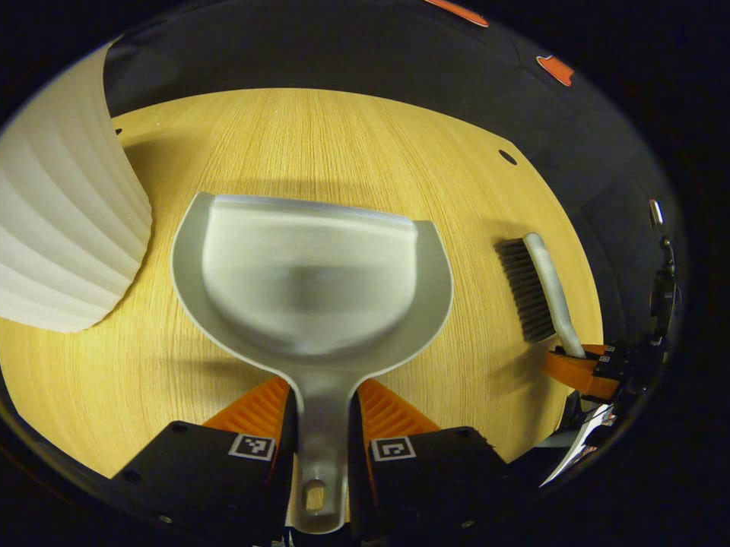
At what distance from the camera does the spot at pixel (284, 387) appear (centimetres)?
11.1 cm.
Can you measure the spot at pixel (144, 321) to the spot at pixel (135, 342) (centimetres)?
Approximately 2.5 cm.
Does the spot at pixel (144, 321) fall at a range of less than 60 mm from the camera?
no
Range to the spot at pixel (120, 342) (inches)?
It's 5.0 in away.
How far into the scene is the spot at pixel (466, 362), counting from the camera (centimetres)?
Depth: 22.6 cm.
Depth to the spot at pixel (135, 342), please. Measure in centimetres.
Close to 13.5 cm.
